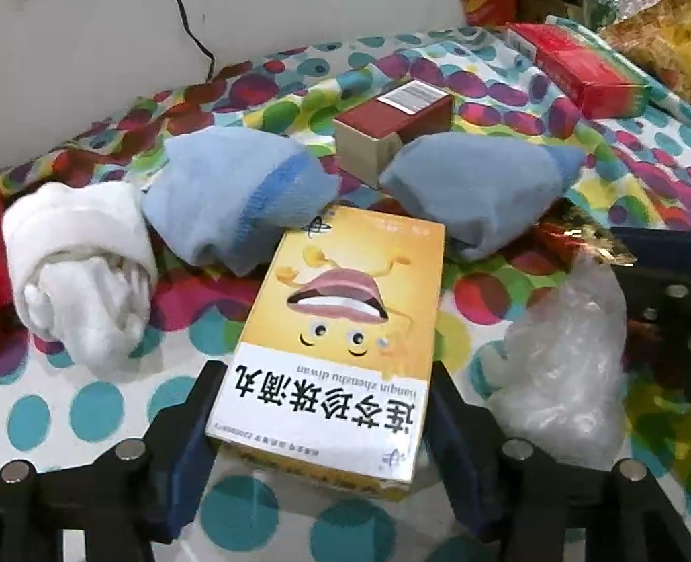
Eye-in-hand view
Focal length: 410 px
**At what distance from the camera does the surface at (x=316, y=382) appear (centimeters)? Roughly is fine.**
10 centimetres.

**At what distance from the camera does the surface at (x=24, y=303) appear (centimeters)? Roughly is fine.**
11 centimetres.

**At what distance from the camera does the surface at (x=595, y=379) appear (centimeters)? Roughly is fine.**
9 centimetres.

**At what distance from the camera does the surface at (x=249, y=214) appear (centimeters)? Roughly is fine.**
12 centimetres.

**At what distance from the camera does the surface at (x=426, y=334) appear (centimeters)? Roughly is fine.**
11 centimetres.

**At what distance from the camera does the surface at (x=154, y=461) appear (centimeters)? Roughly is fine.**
7 centimetres.

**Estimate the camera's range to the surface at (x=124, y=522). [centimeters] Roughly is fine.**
6 centimetres.

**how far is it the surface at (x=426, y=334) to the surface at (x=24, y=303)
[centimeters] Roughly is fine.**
14 centimetres.

